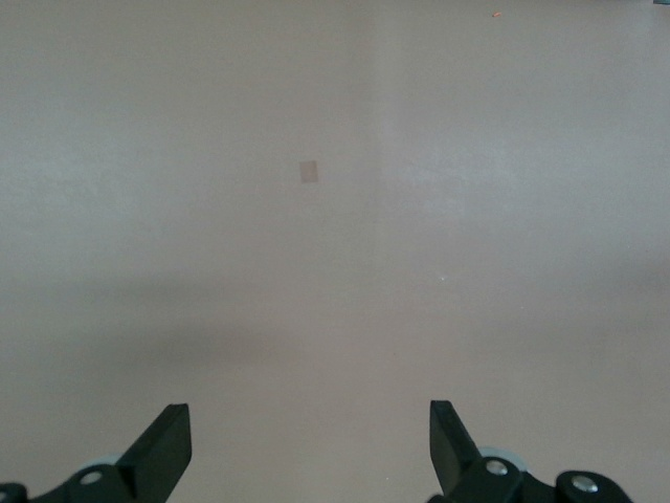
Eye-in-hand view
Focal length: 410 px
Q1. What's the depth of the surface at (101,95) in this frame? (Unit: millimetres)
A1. 540

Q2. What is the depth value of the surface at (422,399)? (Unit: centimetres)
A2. 60.8

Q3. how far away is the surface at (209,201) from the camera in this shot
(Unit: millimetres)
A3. 562

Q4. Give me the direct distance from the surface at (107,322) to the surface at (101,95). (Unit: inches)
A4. 12.2

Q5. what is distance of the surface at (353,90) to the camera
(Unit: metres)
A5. 0.555

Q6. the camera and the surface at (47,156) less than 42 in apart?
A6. Yes

